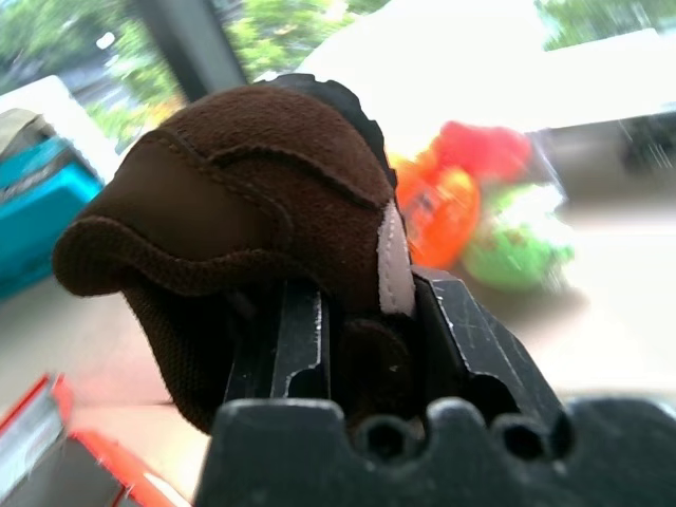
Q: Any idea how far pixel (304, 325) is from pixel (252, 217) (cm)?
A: 2.3 centimetres.
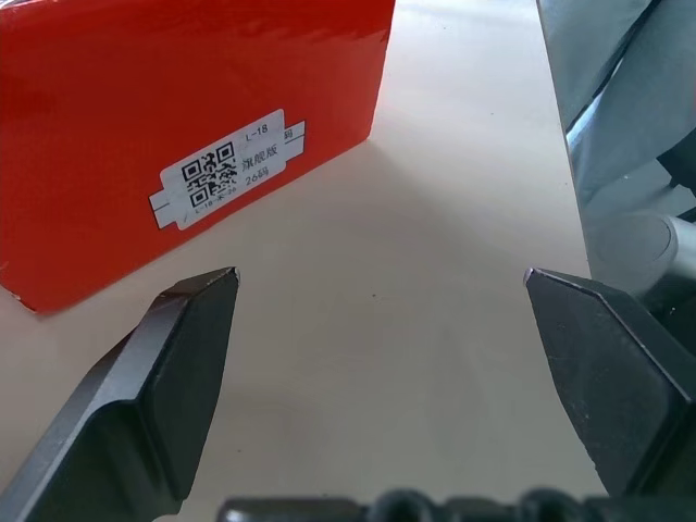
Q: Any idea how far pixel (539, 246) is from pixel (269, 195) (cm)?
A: 10.1 centimetres.
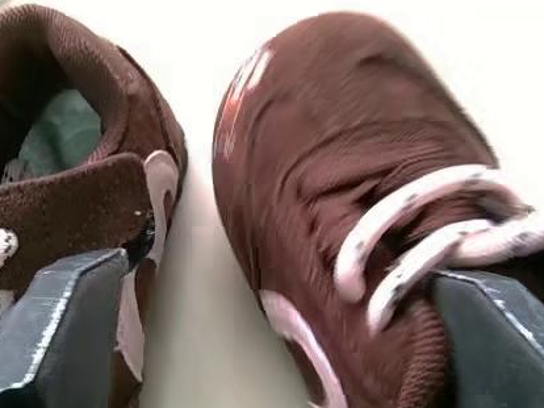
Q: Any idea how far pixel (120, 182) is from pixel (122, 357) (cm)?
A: 4.4 centimetres.
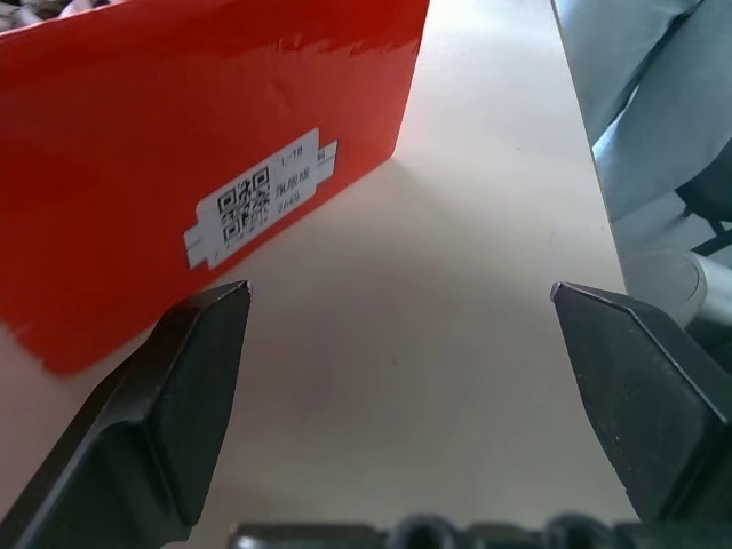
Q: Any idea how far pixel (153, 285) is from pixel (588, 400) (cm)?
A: 10.5 centimetres.
